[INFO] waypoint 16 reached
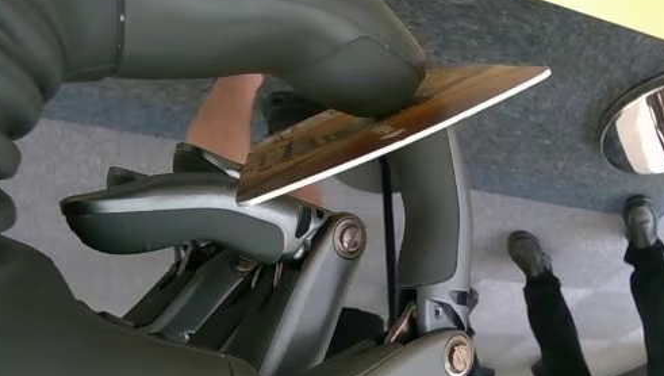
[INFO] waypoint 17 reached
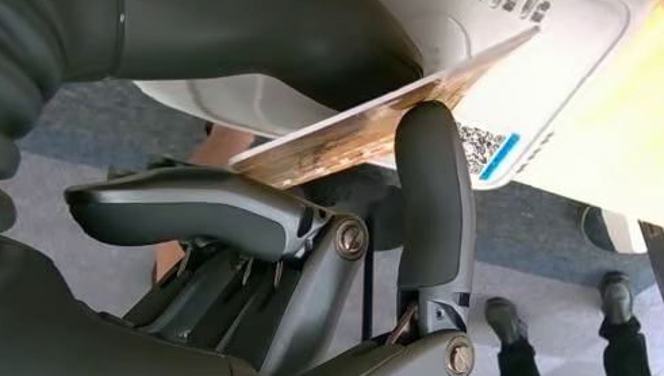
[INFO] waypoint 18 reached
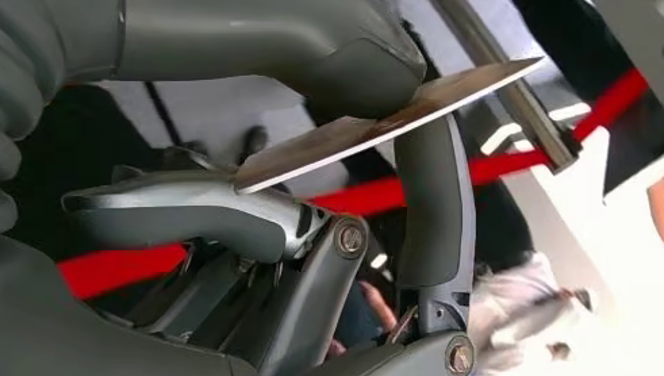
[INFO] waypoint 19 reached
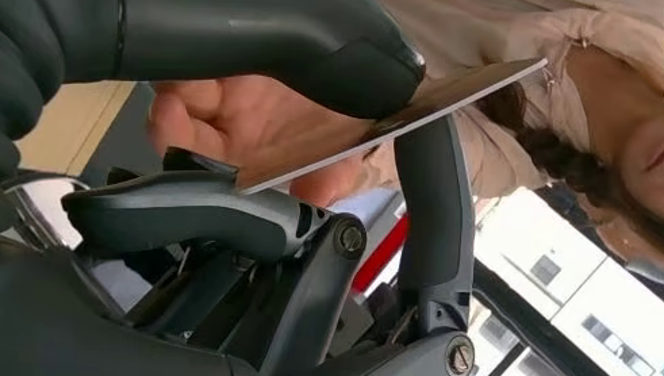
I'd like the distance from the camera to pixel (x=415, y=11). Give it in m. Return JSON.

{"result_m": 0.75}

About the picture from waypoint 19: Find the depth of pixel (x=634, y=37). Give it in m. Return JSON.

{"result_m": 0.69}

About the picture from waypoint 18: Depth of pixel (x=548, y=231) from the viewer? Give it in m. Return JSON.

{"result_m": 3.09}

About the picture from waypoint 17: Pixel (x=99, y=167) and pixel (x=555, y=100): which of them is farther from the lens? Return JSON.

{"result": "pixel (x=99, y=167)"}

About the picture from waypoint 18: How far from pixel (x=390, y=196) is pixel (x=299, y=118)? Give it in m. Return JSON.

{"result_m": 1.55}

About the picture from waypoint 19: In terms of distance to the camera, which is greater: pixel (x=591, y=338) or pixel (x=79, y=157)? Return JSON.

{"result": "pixel (x=591, y=338)"}

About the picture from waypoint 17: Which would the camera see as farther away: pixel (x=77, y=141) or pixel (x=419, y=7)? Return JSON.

{"result": "pixel (x=77, y=141)"}

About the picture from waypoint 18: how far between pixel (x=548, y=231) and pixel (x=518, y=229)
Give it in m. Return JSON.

{"result_m": 1.52}

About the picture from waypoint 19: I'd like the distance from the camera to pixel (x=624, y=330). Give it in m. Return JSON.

{"result_m": 2.87}

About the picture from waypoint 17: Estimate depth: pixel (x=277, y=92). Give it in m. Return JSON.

{"result_m": 0.17}

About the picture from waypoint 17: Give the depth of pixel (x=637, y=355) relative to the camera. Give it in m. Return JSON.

{"result_m": 1.69}

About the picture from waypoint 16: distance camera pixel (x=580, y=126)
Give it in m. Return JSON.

{"result_m": 1.46}

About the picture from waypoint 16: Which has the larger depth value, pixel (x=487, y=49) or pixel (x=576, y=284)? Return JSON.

{"result": "pixel (x=576, y=284)"}

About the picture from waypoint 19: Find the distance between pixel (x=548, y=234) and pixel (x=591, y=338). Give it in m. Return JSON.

{"result_m": 0.61}

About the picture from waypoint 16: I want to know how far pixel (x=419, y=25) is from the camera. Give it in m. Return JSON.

{"result_m": 1.21}

